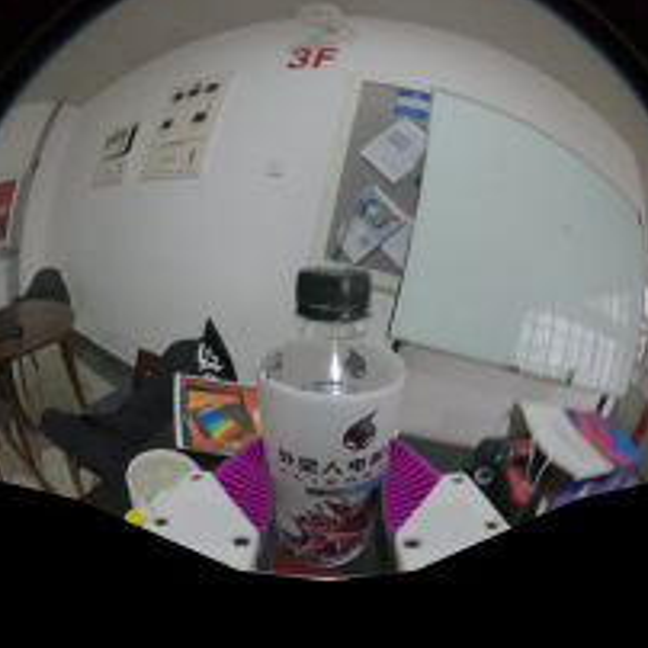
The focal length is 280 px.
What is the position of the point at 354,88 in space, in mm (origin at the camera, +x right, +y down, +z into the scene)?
(143, -1153, 990)

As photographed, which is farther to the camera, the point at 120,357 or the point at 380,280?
the point at 120,357

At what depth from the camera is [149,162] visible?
1306 mm

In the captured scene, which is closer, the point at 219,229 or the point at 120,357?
the point at 219,229

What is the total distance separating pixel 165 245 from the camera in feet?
4.56

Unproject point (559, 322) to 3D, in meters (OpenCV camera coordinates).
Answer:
(0.761, -0.007, 0.661)

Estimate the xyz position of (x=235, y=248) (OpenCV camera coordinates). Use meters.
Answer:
(-0.433, -0.371, 1.300)

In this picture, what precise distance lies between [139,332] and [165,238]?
2.124ft

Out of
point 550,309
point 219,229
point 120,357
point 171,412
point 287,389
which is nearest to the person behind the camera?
point 287,389

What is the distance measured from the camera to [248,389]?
1.813ft

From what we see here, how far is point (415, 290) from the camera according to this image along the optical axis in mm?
753

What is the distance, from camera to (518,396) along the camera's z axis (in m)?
1.10

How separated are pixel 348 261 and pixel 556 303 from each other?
0.85 m

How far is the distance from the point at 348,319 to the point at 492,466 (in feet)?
1.59

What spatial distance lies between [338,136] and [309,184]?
272 mm

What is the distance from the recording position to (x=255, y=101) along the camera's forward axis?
1.11 m

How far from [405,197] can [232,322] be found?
1.02 metres

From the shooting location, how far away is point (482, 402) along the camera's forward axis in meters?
1.15

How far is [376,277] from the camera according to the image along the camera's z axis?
1.16 meters

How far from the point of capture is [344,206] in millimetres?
1134

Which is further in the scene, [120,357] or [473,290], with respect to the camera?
[120,357]

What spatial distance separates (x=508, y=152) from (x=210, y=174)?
1.38 metres

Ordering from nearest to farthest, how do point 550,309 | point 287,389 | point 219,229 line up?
point 287,389 < point 550,309 < point 219,229
